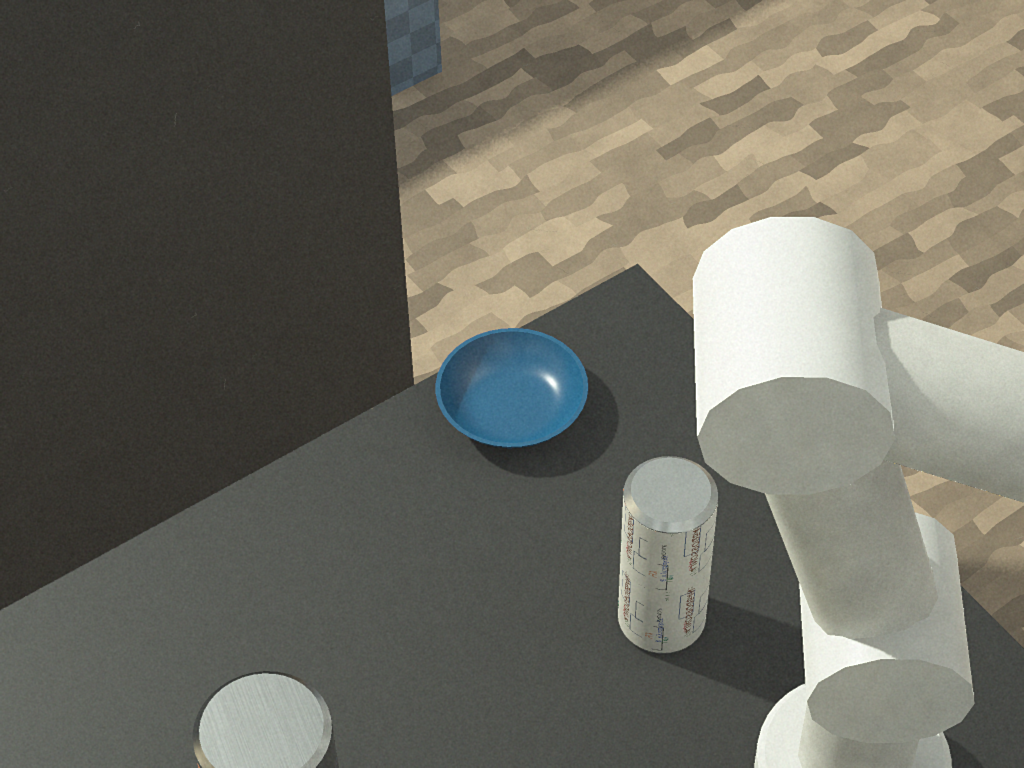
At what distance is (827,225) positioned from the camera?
3.075 feet

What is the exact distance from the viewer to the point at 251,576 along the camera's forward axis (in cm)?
133.4

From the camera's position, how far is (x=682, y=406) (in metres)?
1.413

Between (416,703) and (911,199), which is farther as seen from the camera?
(911,199)

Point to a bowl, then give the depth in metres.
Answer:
(511, 387), 1.420 metres

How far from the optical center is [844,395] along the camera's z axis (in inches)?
34.99

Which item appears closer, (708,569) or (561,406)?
(708,569)

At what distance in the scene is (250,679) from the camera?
116.0 cm

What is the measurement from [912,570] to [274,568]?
0.457 meters

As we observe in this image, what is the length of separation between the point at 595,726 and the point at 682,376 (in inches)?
10.70

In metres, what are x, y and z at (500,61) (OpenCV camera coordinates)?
(-0.015, -0.411, 2.745)

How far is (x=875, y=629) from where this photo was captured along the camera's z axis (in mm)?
1050

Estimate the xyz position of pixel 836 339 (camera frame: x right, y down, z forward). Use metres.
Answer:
(0.135, -0.019, 0.896)

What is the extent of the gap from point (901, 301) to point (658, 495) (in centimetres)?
133.9

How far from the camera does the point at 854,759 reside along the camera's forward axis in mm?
1152

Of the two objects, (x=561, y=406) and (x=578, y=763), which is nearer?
(x=578, y=763)

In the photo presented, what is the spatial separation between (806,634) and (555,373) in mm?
371

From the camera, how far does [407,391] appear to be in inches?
56.08
